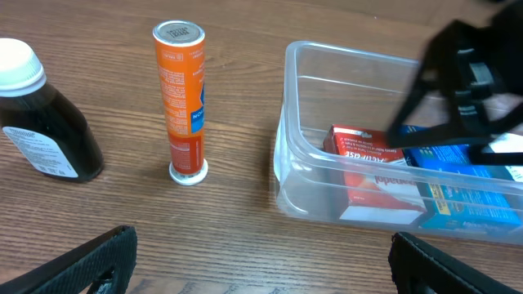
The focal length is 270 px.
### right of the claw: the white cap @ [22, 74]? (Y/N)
N

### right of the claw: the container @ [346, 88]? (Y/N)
Y

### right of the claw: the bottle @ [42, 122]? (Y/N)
N

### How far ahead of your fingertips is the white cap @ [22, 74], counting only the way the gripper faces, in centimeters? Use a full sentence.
Projected onto the approach axis, the distance from the fingertips to the white cap @ [22, 74] comes to 8.1 cm.

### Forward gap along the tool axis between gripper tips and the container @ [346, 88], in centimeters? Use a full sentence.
Counting only the direction the gripper points, the container @ [346, 88] is ahead of the jaw tips by 18.7 cm.

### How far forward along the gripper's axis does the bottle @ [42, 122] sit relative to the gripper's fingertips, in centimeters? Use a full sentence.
Along where the gripper points, the separation between its tips and the bottle @ [42, 122] is 8.8 cm.

